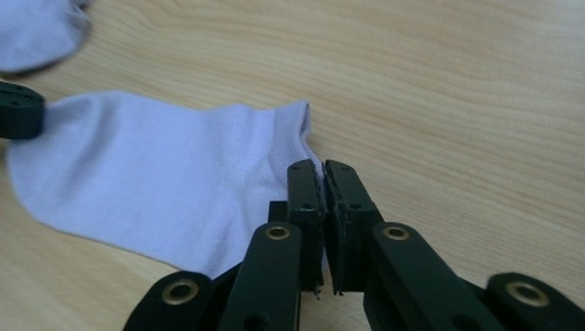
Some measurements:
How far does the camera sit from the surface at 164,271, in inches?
4.6 inches
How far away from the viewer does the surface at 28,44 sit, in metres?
0.209 metres
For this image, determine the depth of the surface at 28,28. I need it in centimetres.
21.7 centimetres
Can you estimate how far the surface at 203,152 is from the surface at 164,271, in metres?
0.059 metres
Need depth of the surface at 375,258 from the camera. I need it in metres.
0.065 metres
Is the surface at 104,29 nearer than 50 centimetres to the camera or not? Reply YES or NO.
YES
